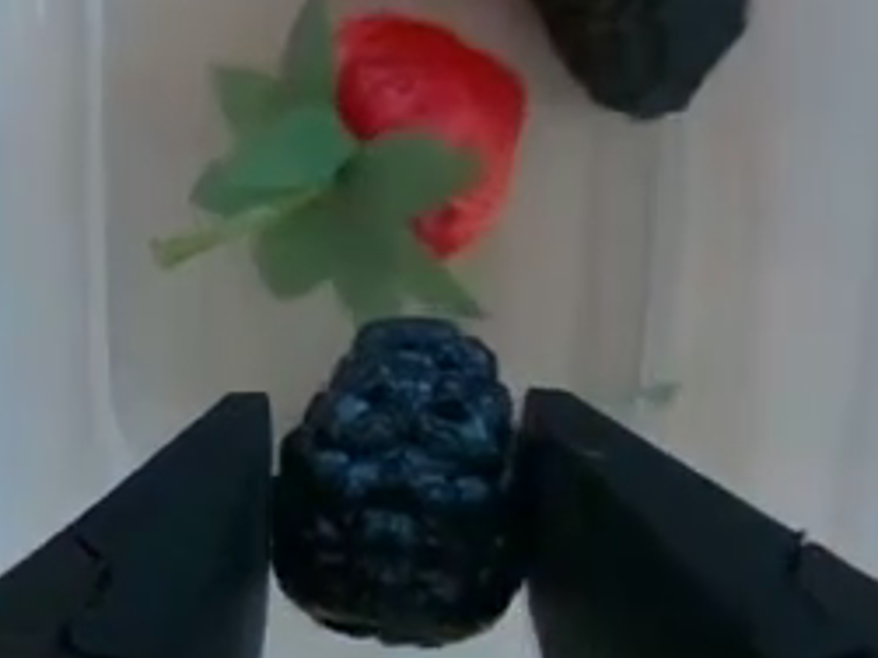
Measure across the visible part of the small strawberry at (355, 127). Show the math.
True size ≈ 3.7 cm
Endpoints: (313, 289), (385, 15)
Size in pixels = √((385 − 313)² + (289 − 15)²) = 283 px
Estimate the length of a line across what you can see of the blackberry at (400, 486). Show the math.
True size ≈ 2.8 cm
Endpoints: (400, 320), (400, 645)
Size in pixels = 645 − 320 = 325 px
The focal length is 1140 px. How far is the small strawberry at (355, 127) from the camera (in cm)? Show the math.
Distance = focal length × true size / size in pixels = 1140 × 3.7 / 283 = 14.9 cm
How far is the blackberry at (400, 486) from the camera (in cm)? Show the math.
Distance = focal length × true size / size in pixels = 1140 × 2.8 / 325 = 9.8 cm
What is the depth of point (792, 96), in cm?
16.4
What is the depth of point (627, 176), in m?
0.16
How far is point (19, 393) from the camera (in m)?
0.15
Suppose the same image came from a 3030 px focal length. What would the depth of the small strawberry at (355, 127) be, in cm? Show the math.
Distance = focal length × true size / size in pixels = 3030 × 3.7 / 283 = 39.6 cm
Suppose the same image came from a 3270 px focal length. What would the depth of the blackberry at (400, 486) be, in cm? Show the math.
Distance = focal length × true size / size in pixels = 3270 × 2.8 / 325 = 28.2 cm
